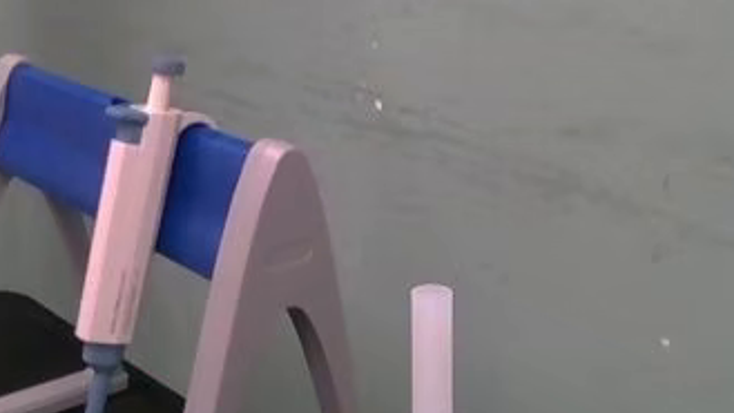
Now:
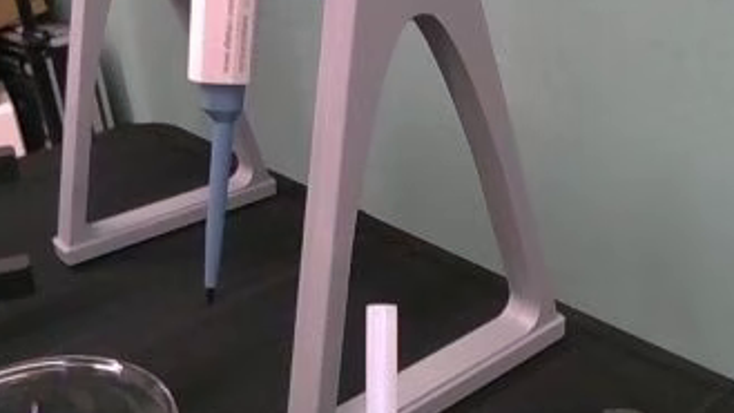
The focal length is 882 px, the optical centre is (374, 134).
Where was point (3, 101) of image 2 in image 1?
out of view
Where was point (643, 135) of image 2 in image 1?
[469, 343]
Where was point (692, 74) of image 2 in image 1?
[514, 297]
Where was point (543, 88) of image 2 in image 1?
[384, 287]
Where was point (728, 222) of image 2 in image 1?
out of view
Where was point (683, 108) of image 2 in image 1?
[504, 325]
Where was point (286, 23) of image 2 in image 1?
hidden
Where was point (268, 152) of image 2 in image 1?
hidden
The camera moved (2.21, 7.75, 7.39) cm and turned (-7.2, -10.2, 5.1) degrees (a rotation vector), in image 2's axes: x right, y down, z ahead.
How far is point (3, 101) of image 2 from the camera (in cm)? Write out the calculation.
Same point in image 1: out of view, so can't triangulate
Depth: about 167.4 cm
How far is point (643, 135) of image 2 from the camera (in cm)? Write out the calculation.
Same point in image 1: (469, 343)
Lens distortion: small
Corrected for the turn = (469, 343) rotated by (7.2, 10.2, -5.1) degrees = (643, 218)
Parallax in y = 218 - 135 = 83 px
Pixels from centre = 218 - 134 = 84 px
Depth = (focal length * move down - pixels from centre * move ahead) / parallax = (882 * 7.75 - 84 * 7.39) / 83 = (6835.5 - 620.76) / 83 = 6214.74 / 83 = 74.9 cm
